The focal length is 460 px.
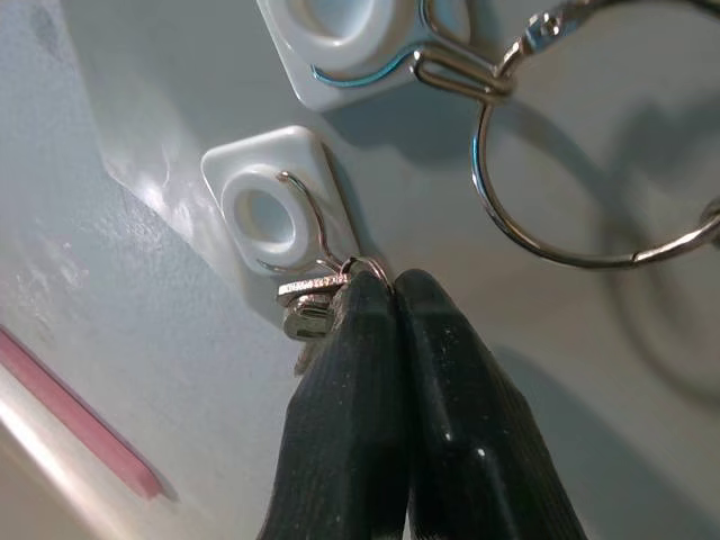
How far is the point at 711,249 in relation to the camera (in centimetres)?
7.5

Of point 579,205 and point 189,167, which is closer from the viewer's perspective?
point 579,205

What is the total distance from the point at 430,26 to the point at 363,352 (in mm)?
55

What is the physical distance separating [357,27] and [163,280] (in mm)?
176

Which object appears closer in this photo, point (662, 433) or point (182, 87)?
point (662, 433)

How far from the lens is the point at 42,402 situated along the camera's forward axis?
0.49 meters

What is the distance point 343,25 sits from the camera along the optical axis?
0.09m

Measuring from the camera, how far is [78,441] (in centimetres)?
52.1

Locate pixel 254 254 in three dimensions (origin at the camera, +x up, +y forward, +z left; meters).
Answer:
(0.003, 0.140, 0.032)

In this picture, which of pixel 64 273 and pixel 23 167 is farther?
pixel 64 273

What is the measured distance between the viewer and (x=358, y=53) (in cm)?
8.4

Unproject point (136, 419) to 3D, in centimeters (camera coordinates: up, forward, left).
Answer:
(-13.2, 38.7, 19.0)

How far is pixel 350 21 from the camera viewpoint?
3.29 inches

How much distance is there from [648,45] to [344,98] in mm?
54

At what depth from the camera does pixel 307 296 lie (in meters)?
0.12

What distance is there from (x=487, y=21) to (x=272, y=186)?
0.06 m

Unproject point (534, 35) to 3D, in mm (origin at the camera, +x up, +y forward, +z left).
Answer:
(35, 69, -27)

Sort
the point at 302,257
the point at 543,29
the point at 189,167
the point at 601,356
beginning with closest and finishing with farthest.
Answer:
the point at 543,29, the point at 601,356, the point at 302,257, the point at 189,167

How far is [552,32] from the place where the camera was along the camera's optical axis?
2.68 inches

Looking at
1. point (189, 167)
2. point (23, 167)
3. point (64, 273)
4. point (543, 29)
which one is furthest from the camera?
point (64, 273)

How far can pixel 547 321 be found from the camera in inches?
3.88

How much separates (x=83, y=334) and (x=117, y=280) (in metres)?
0.13

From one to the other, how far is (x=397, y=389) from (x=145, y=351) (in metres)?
0.27
